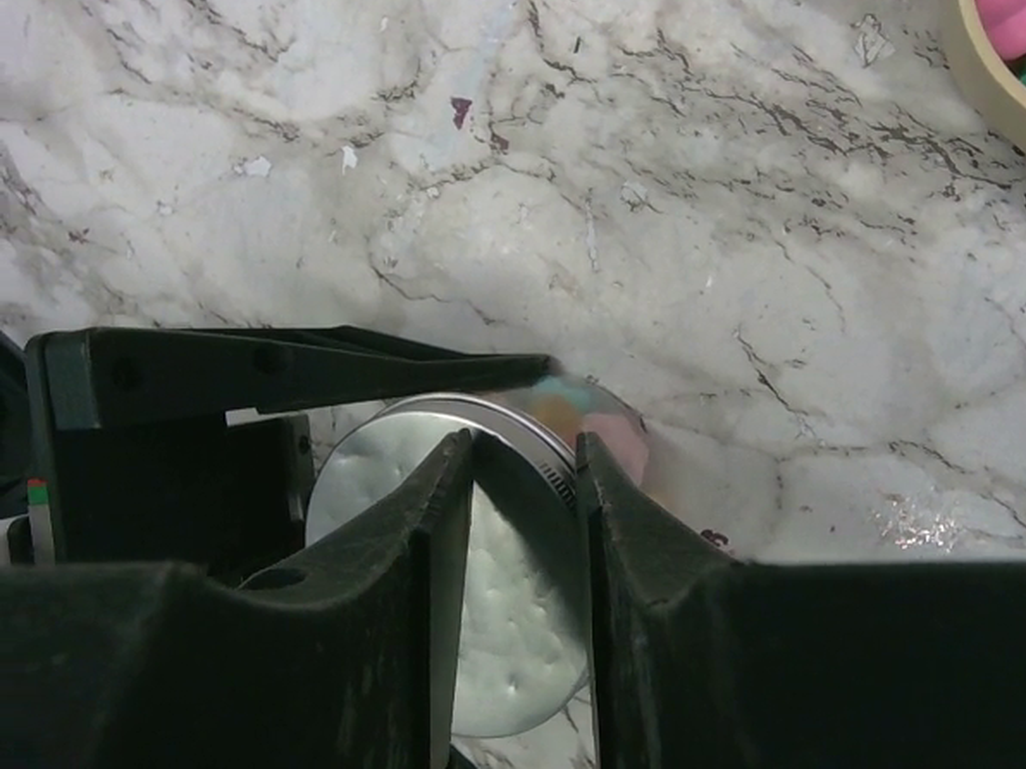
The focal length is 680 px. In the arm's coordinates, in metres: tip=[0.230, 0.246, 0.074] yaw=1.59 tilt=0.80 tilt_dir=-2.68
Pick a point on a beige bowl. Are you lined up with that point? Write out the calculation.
Beige bowl: pixel (988, 85)
Where the gripper would land if lowered vertically: (529, 449)
Error right in the image ~ 0.085 m
Error up in the image ~ 0.073 m
Image right, in the arm's axes = (cos(yaw), sin(yaw)) = (cos(1.59), sin(1.59)) = (-0.019, 1.000)
Image up, in the arm's axes = (-sin(yaw), cos(yaw)) = (-1.000, -0.019)
Move = error right * image right + error up * image up = 0.085 * (-0.019, 1.000) + 0.073 * (-1.000, -0.019) = (-0.075, 0.084) m
Goal = tip + move = (0.230, 0.246) + (-0.075, 0.084) = (0.155, 0.330) m
Length of the move = sqrt((-0.075)**2 + 0.084**2) = 0.113 m
Lined up (within 0.02 m)? 0.113 >= 0.02, so no
